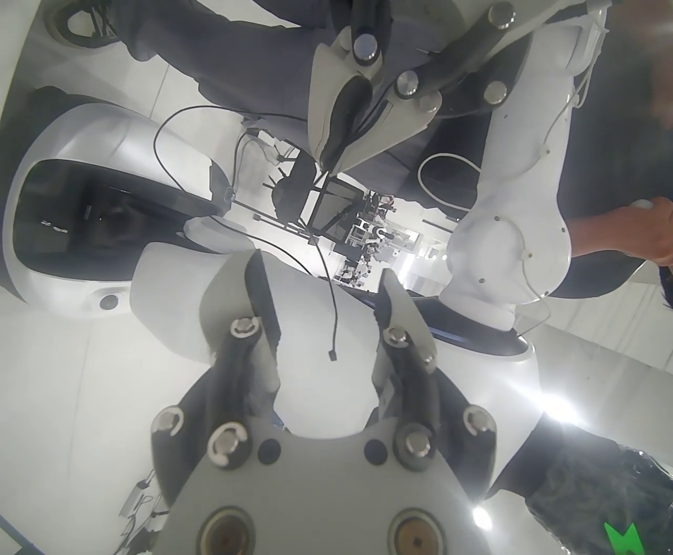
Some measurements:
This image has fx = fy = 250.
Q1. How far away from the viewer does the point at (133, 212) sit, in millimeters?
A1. 734 millimeters.

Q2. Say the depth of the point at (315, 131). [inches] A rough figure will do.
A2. Roughly 4 inches from the viewpoint.

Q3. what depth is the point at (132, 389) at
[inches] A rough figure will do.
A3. 57 inches from the camera.

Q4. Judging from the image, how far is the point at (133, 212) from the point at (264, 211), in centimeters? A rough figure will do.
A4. Approximately 129 centimeters.

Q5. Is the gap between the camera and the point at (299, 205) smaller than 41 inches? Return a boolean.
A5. false

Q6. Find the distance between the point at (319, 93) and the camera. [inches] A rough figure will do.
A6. 4 inches or so.

